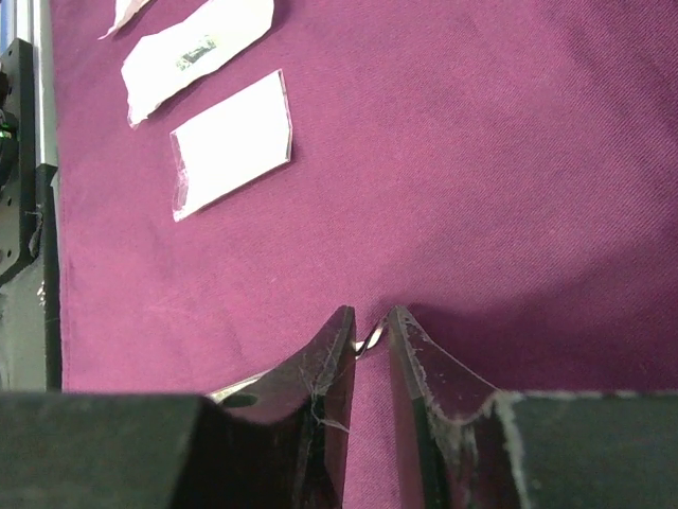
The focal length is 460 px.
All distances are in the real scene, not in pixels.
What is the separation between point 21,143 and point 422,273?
0.337 m

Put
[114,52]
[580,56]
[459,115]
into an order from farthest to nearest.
[114,52] → [459,115] → [580,56]

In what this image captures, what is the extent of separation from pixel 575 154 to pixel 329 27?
0.118 metres

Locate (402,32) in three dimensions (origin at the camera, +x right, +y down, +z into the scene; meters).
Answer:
(0.024, -0.083, 0.170)

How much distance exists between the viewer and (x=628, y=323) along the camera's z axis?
110 mm

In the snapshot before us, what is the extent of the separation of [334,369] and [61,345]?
241 millimetres

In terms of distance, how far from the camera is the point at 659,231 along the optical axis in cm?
10.9

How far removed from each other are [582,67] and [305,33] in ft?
0.391

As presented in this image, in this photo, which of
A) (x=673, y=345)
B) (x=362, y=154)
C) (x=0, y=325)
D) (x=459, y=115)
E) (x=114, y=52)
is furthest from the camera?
(x=0, y=325)

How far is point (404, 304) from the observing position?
15.0cm

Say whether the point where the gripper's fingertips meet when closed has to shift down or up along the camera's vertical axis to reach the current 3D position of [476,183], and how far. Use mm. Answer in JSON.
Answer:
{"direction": "up", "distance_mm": 42}

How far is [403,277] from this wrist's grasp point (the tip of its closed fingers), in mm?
17

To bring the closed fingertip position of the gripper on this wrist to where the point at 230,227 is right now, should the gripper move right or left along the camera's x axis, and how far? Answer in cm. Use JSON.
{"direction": "left", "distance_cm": 5.8}

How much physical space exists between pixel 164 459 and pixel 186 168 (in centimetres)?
21.3

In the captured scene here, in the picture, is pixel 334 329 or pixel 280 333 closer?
pixel 334 329

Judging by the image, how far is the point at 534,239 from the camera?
128 mm

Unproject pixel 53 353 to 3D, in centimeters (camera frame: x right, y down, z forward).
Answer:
(-17.3, 6.0, 29.0)

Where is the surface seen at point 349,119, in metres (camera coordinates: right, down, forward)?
(0.004, -0.052, 0.178)

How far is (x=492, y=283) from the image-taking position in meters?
0.133

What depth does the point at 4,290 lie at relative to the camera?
33.8cm

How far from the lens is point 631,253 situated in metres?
0.112

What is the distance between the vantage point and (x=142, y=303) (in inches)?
9.28

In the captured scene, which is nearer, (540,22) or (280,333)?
(540,22)

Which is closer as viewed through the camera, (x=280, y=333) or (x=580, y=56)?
(x=580, y=56)

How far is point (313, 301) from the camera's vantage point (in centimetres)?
17.3

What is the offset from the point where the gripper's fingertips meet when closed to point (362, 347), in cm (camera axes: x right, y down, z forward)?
(-0.3, 1.2, 0.7)

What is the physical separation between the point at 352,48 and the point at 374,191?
63 millimetres
